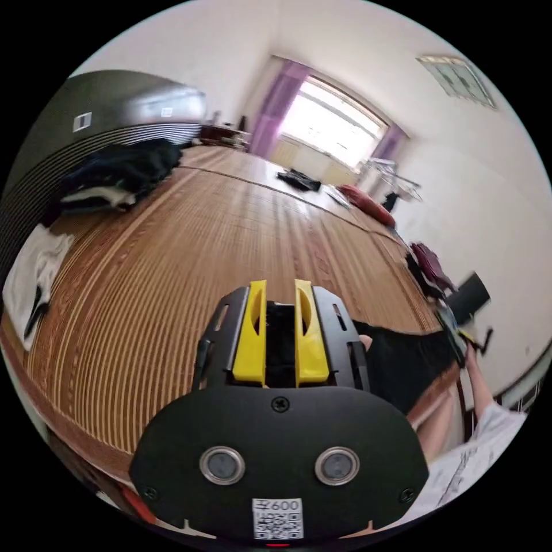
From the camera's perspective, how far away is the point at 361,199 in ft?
6.29

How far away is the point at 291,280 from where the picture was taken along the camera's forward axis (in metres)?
0.60
